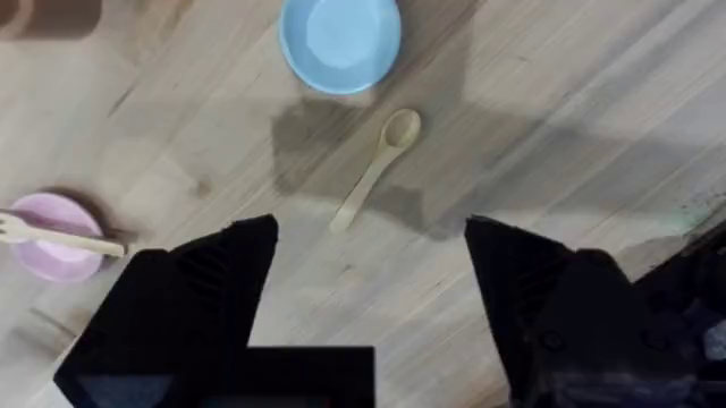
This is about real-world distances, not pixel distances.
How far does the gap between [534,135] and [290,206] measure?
0.19 metres

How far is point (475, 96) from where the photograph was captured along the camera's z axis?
0.947ft

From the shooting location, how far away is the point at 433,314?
0.35 m

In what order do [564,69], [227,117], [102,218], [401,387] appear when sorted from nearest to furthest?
[564,69] < [227,117] < [102,218] < [401,387]

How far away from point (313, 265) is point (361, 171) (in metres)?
0.09

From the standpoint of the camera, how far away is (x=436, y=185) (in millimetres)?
312

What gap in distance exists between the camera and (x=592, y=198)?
31.1 centimetres

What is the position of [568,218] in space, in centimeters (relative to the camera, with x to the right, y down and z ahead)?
(15.3, 1.5, 31.7)

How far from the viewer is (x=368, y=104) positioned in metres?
0.29

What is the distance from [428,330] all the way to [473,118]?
0.603ft

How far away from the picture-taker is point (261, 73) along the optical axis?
29.0cm

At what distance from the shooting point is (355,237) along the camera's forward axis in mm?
330

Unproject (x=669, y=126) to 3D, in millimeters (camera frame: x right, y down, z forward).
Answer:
(211, -50, 290)

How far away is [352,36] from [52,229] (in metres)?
0.27

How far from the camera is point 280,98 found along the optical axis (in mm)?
295

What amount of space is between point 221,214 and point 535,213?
244 millimetres

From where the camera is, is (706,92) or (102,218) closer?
(706,92)

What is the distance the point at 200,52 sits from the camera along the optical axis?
0.945 ft

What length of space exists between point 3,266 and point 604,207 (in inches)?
19.39

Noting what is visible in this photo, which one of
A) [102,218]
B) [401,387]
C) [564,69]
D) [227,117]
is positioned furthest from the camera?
[401,387]

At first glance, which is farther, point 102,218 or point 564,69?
point 102,218

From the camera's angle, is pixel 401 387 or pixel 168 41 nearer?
pixel 168 41

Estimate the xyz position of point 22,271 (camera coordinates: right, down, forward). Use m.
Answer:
(-0.296, 0.063, 0.354)
